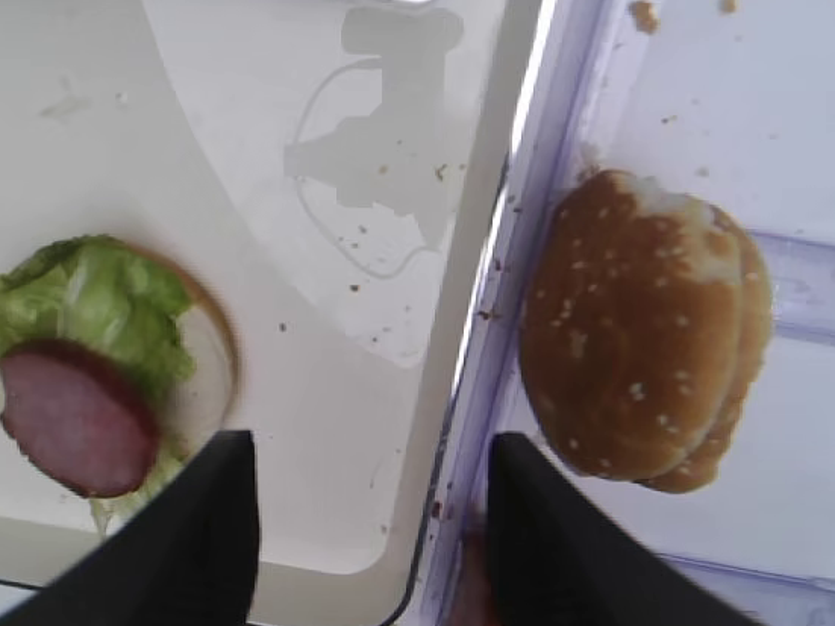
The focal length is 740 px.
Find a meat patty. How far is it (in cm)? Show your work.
Pixel: (75, 416)
Edge pixels: (13, 349), (139, 485)
Span in the image = √((139 - 13)² + (485 - 349)²) = 185 px
True span ≈ 5.9 cm
Distance from the camera = focal length × true span / span in the image = 740 × 5.9 / 185 = 23.6 cm
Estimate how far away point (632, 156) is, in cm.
24.3
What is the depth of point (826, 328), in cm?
25.8
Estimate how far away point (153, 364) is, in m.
0.246
